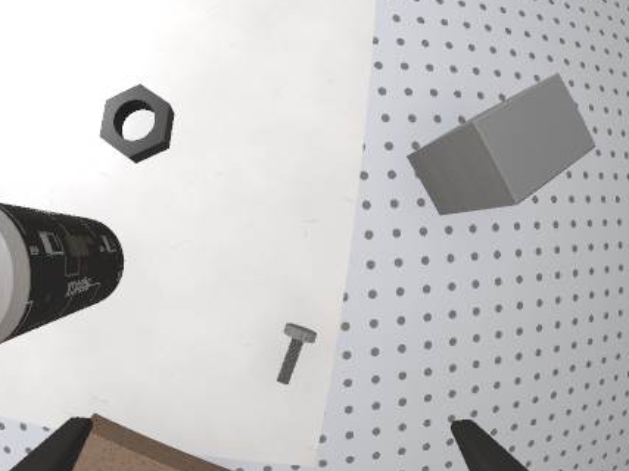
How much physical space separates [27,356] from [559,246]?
1.233 feet

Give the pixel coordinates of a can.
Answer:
[9, 270]

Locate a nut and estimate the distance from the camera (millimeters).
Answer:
[124,111], 244 millimeters

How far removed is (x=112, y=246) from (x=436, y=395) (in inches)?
8.86

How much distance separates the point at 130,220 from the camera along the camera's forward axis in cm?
25.3

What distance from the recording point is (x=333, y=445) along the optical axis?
27.1 centimetres

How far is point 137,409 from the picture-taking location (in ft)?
0.822

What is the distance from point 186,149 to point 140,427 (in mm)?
176

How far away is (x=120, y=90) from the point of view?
0.254 m

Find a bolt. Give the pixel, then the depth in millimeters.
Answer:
(293, 349), 255 millimeters

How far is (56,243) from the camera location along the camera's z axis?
5.99 inches

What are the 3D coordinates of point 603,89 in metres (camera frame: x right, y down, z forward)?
(0.244, -0.126, 0.315)

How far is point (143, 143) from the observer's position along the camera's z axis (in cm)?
23.6

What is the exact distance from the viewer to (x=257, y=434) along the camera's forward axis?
262mm

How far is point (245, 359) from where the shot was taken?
262mm

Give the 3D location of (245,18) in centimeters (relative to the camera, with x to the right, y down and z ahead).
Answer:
(-4.1, -14.2, 26.7)
